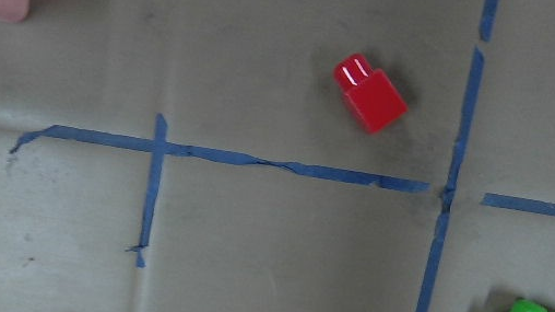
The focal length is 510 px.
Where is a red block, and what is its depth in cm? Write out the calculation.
Pixel: (372, 92)
Endpoints: (346, 59), (389, 124)
Size in the image = √((389 − 346)² + (124 − 59)²) = 78 px
Physical size ≈ 5.8 cm
Distance = focal length × physical size ÷ size in the image = 510 × 5.8 ÷ 78 = 37.9 cm
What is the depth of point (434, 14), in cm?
39.2
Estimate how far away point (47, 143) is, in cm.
41.4
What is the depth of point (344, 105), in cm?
40.5
